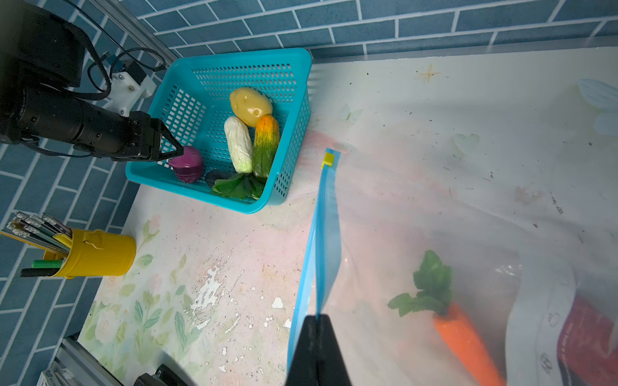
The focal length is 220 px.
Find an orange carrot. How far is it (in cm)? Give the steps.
Location: (454, 326)
Edge pixels: (458, 358), (482, 341)
Size in the image = √((482 − 458)² + (358 − 341)²) = 29 px
Actual size ≈ 3.5 cm
Depth = focal length × actual size ÷ size in the image = 220 × 3.5 ÷ 29 = 26.6 cm
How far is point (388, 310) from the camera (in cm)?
31.1
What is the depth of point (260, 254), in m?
0.40
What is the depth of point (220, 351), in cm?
38.2
